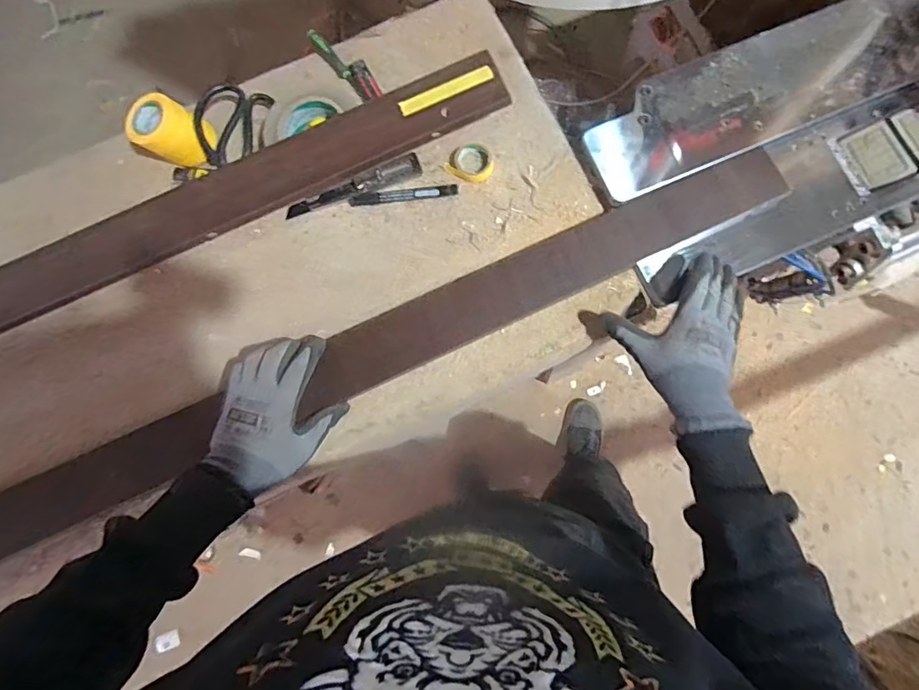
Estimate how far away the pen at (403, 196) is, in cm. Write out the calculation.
Edge pixels: (347, 201), (459, 190)
Real size parallel to the image plane: about 13.8 cm
Apparent size = sqrt((459 - 347)^2 + (201 - 190)^2) = 113 px
Focal length: about 510 px
Distance = focal length * real size / apparent size = 510 * 13.8 / 113 = 62.3 cm
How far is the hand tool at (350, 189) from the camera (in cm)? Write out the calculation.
Edge pixels: (286, 212), (419, 163)
Real size parallel to the image plane: about 17.9 cm
Apparent size = sqrt((419 - 286)^2 + (212 - 163)^2) = 142 px
Distance = focal length * real size / apparent size = 510 * 17.9 / 142 = 64.3 cm
